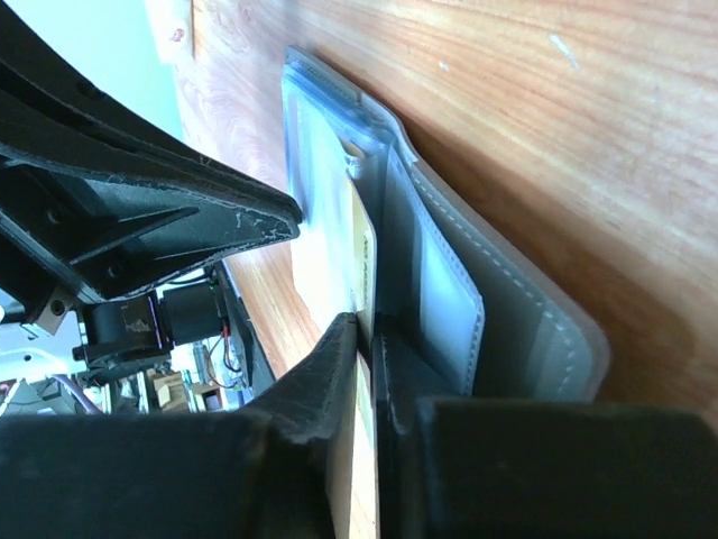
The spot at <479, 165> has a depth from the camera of 10.1 cm.
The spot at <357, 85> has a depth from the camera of 14.5 cm.
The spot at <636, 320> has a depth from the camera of 7.4 cm.
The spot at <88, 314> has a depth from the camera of 44.9 cm.
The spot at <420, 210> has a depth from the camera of 11.0 cm.
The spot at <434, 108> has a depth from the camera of 11.1 cm.
